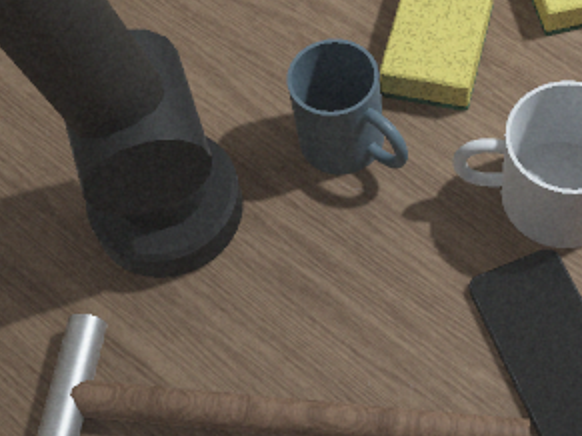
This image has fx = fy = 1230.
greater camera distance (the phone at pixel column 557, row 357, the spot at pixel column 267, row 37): The spot at pixel column 267, row 37.
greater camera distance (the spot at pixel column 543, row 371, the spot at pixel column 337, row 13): The spot at pixel column 337, row 13.
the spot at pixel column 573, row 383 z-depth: 83.2 cm.
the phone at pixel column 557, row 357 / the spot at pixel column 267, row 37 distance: 35.7 cm.
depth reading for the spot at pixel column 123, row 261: 90.1 cm.
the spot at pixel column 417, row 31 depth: 94.8 cm.
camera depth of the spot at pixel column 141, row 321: 90.0 cm.
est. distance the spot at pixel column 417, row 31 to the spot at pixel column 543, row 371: 28.3 cm.
